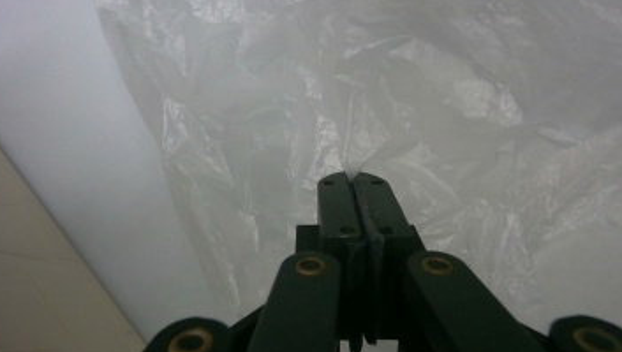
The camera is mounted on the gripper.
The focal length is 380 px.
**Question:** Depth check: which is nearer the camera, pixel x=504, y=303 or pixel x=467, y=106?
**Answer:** Pixel x=504, y=303

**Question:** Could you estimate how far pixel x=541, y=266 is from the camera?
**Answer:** 0.137 m

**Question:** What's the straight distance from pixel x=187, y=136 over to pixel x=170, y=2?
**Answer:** 0.077 m

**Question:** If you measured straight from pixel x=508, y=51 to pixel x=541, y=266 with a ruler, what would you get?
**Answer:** 0.093 m

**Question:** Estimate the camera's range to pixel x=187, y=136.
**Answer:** 0.175 m

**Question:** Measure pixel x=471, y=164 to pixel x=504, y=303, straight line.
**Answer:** 0.055 m

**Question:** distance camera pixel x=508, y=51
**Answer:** 0.167 m

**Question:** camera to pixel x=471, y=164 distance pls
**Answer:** 0.153 m

